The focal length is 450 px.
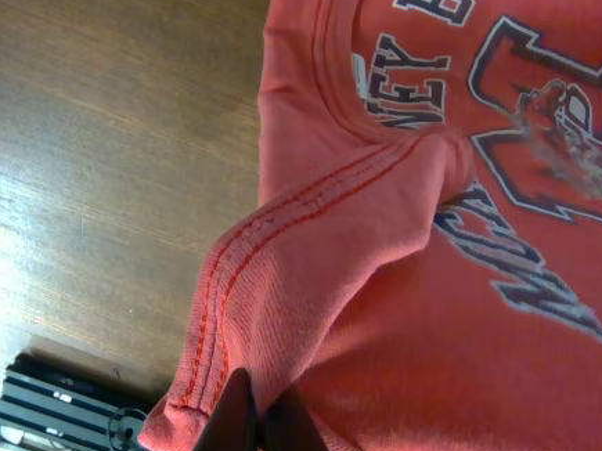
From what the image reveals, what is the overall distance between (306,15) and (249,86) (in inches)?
2.42

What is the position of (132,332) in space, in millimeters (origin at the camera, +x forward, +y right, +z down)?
(352, -137, 87)

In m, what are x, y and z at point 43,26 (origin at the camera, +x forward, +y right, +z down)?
(0.276, -0.165, -0.128)

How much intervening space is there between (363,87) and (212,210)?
0.135 metres

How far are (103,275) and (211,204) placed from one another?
0.105 meters

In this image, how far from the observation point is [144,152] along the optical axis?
0.305 meters

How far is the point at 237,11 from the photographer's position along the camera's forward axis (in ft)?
0.909

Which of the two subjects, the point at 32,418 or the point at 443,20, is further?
the point at 32,418

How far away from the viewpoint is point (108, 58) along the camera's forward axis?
28.4 centimetres

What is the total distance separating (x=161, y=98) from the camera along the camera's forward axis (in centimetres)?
29.3

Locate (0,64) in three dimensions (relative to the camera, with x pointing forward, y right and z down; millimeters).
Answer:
(283, -200, -107)

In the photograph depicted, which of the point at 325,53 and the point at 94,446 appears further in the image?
the point at 94,446

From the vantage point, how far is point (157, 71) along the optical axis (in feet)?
0.943

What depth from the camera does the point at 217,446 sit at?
6.2 cm

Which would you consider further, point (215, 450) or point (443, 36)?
point (443, 36)

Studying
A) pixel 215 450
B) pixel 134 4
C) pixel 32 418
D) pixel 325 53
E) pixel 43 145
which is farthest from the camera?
pixel 32 418

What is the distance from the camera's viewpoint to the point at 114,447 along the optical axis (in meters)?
0.362

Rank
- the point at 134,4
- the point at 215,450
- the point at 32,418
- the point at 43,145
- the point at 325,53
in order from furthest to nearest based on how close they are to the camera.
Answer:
the point at 32,418
the point at 43,145
the point at 134,4
the point at 325,53
the point at 215,450

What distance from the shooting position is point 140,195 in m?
0.315

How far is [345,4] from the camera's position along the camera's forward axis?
0.251 metres

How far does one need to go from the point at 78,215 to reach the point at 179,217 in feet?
0.248

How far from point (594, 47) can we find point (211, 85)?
234 mm

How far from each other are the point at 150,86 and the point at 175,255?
0.121 meters
